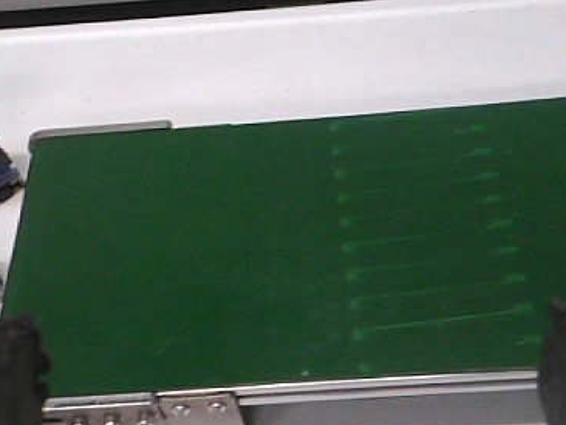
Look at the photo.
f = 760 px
Camera-to-spot at pixel (119, 357) range (cm)? Number only.
33.9

How far apart are the spot at pixel (73, 172) and the green belt at pixel (382, 240) in real space, point to point (cm)? Number only.
16.6

Camera-to-green belt at pixel (382, 240) range (cm)? Number only.
36.2

If I drew a straight line from the spot at pixel (262, 418) to the spot at pixel (119, 357), how long would it be (cm)? Number only.
8.8

What's the z-distance of the spot at pixel (186, 42) from the camera (cm)? Number only.
54.5

